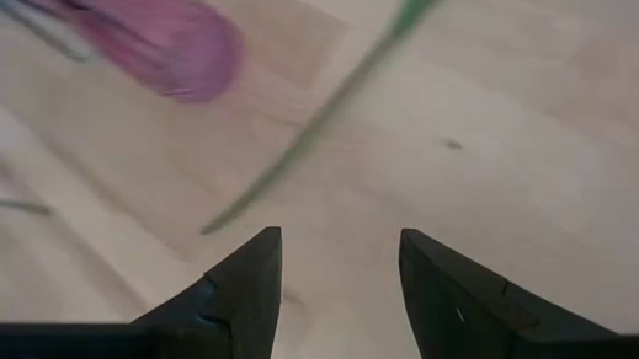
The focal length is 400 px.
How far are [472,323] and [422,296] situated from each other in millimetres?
20

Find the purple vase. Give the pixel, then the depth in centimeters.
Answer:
(156, 36), 21.9 centimeters

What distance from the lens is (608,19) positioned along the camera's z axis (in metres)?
0.19

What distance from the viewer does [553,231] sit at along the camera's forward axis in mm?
196

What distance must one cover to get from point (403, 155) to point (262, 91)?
0.329ft

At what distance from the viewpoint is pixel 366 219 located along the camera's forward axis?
0.751ft

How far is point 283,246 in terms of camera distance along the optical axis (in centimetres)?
24.6

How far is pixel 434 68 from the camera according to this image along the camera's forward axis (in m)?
0.22

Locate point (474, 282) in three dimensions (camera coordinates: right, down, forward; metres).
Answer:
(0.029, 0.019, 0.075)

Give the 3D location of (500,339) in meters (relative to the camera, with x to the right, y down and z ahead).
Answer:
(0.028, 0.025, 0.062)

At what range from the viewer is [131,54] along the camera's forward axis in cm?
21.6

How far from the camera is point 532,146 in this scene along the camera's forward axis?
0.660ft

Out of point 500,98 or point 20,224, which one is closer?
point 500,98

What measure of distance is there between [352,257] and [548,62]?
0.473 ft

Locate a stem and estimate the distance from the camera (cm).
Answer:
(317,134), 24.2 cm

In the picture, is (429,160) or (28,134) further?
(28,134)

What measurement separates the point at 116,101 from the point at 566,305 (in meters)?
0.32

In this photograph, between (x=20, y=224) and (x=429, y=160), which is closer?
(x=429, y=160)

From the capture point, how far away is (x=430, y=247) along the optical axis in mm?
93
